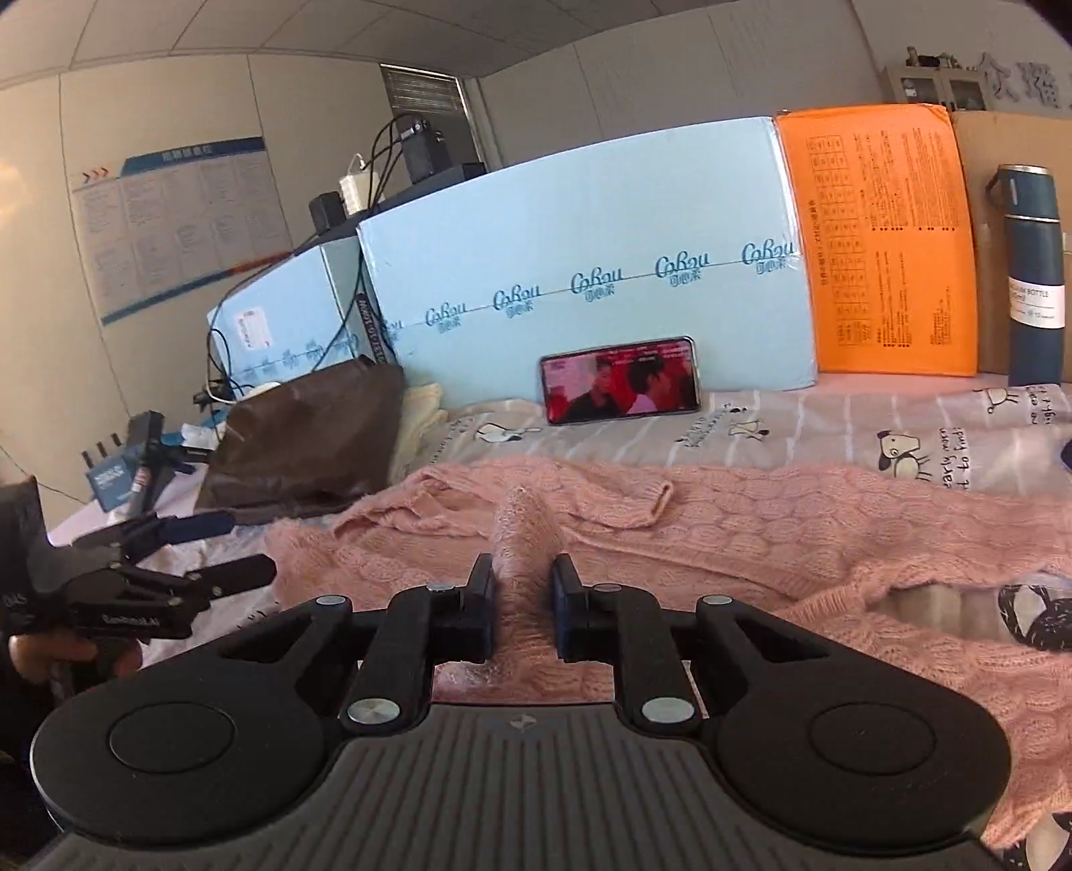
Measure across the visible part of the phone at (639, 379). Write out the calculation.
Physical size ≈ 16.0 cm
Endpoints: (542, 392), (696, 373)
Apparent size = sqrt((696 - 542)^2 + (392 - 373)^2) = 155 px
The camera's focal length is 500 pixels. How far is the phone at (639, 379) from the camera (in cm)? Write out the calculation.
Depth = focal length * physical size / apparent size = 500 * 16.0 / 155 = 51.6 cm
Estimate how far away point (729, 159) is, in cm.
37.8
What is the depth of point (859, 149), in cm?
34.2
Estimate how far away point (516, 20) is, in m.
2.61
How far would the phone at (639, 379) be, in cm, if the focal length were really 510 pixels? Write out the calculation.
Depth = focal length * physical size / apparent size = 510 * 16.0 / 155 = 52.6 cm
